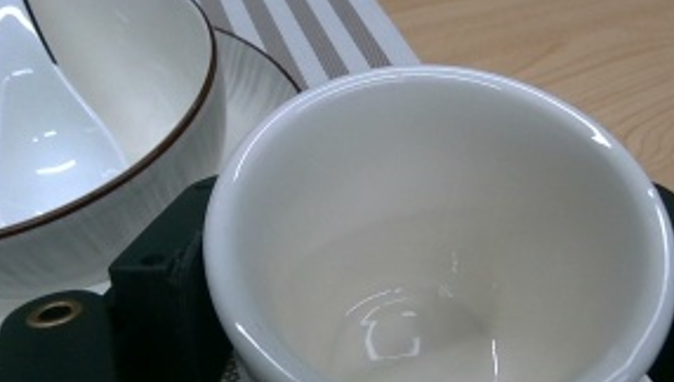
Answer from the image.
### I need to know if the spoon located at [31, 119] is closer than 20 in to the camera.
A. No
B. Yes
B

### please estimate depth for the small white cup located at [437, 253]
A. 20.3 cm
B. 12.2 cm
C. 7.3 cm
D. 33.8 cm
B

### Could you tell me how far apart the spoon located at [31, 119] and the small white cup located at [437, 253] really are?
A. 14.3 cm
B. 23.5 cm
A

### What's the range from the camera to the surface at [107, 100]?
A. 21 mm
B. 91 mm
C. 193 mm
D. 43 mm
C

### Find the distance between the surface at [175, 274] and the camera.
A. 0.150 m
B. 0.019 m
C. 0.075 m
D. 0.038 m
C

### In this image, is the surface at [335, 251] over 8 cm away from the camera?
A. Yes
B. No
A

